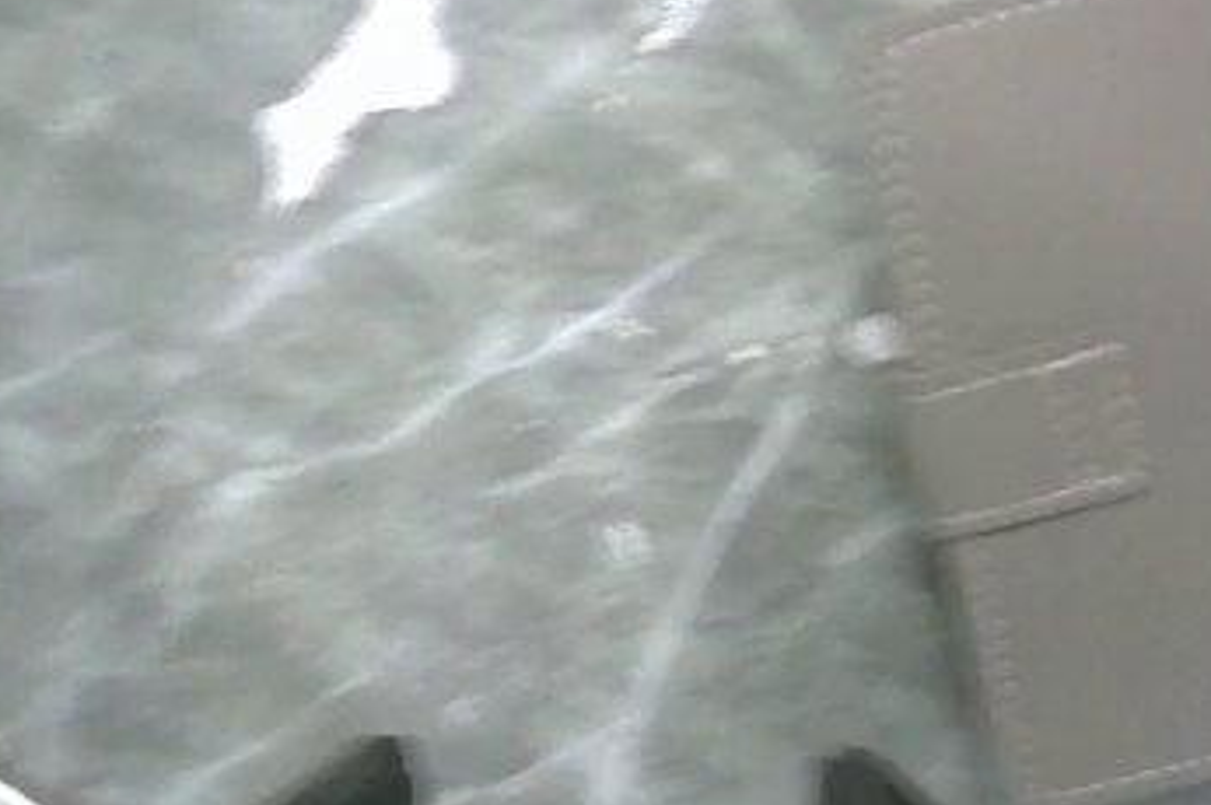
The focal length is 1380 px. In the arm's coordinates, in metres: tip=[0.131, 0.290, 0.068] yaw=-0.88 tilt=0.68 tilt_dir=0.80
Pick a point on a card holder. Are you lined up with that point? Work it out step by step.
Card holder: pixel (1205, 372)
Going straight down, the gripper lands at: (681, 636)
Error right in the image ≈ 0.075 m
Error up in the image ≈ 0.040 m
Image right, in the arm's axes = (cos(yaw), sin(yaw)) = (cos(-0.88), sin(-0.88)) = (0.637, -0.771)
Image up, in the arm's axes = (-sin(yaw), cos(yaw)) = (0.771, 0.637)
Move = error right · image right + error up · image up = 0.075 · (0.637, -0.771) + 0.040 · (0.771, 0.637) = (0.079, -0.032) m
Target = tip + move = (0.131, 0.290) + (0.079, -0.032) = (0.210, 0.258) m
Length of the move = √(0.079² + (-0.032)²) = 0.085 m
Lined up (within 0.02 m)? 0.085 ≥ 0.02, so no
